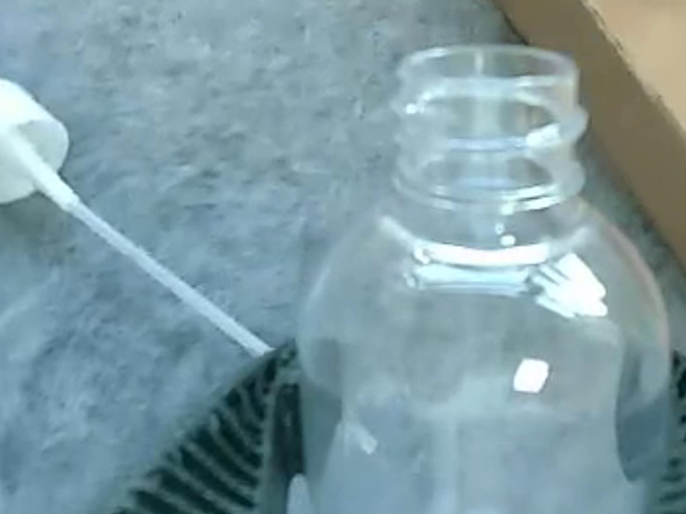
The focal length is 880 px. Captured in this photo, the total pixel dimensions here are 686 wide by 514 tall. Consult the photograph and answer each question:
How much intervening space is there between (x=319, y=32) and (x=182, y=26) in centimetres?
3.6

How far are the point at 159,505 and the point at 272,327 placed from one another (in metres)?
0.10

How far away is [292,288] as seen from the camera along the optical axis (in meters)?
0.20

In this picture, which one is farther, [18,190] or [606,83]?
[18,190]

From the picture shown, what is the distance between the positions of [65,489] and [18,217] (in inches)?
2.55

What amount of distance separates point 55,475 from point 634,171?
13.8 centimetres

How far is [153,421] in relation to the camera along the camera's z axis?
0.633 feet

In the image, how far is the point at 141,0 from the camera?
0.788ft

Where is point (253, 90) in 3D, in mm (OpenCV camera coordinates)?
(-23, -42, 226)

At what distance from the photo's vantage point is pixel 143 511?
94 mm

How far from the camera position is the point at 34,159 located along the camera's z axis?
20.5 cm

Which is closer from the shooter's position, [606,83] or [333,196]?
[606,83]

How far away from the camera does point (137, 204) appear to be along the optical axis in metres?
0.21

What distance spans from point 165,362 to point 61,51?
9.1 centimetres

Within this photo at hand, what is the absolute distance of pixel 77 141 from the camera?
22.3cm

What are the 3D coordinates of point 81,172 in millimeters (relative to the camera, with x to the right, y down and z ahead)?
(-62, -20, 219)

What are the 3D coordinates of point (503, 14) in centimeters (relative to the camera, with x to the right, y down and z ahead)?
(4.2, -6.4, 22.7)

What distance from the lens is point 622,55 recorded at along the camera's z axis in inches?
6.85

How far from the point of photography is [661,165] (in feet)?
0.59

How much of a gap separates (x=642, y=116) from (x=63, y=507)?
0.14 meters

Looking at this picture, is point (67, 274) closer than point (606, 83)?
No
